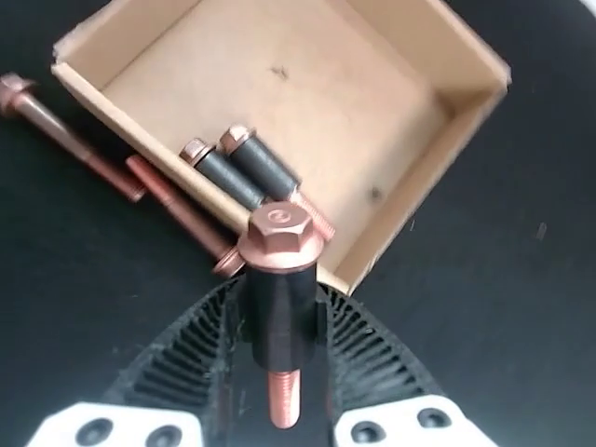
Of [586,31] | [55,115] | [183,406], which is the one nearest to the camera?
[183,406]

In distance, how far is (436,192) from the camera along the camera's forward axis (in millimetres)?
261

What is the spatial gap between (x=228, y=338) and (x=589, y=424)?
0.923 feet

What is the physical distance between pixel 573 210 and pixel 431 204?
0.109 metres

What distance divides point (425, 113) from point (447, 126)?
0.016 metres

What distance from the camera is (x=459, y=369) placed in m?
0.248

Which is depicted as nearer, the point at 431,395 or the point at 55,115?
the point at 431,395

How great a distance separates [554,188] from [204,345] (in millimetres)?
275

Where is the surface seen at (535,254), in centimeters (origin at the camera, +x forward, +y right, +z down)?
(27.4, 15.6, 2.4)

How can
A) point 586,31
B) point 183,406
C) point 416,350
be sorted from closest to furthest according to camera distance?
point 183,406 < point 416,350 < point 586,31

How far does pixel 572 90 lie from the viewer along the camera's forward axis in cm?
30.2

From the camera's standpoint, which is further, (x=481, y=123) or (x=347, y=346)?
(x=481, y=123)

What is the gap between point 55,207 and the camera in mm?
201

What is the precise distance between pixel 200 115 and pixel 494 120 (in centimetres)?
18.9

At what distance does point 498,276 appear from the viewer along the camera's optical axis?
26.4 cm

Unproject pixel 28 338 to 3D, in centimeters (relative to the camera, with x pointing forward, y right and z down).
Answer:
(19.1, -11.9, 5.4)

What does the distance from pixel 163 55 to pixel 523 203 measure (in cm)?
23.8

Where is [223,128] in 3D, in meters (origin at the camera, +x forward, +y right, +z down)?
(0.230, -0.038, -0.048)

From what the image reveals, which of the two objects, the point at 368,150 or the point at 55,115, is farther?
the point at 368,150

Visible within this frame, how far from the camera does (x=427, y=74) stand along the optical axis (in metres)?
0.259

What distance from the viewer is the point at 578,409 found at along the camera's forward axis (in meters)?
0.268

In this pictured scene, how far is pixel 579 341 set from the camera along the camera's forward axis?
27.5 cm

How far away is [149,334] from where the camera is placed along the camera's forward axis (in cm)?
20.6
